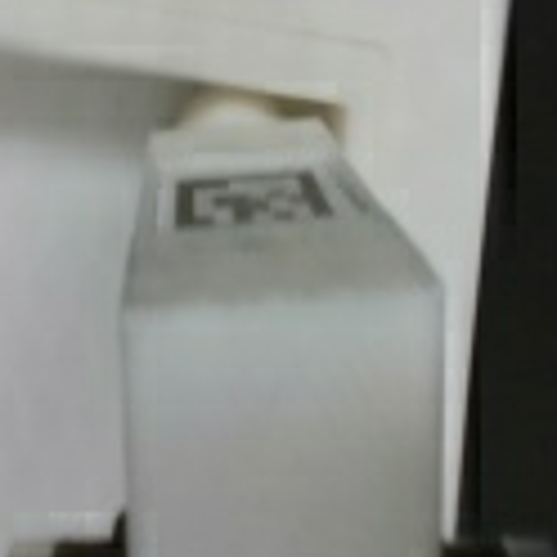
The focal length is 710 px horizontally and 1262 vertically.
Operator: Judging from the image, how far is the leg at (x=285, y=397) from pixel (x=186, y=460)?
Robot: 10 mm or so.
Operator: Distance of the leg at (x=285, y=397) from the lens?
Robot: Depth: 69 mm.
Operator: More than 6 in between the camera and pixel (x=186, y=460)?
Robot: No.
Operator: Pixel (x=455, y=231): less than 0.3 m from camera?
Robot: Yes.
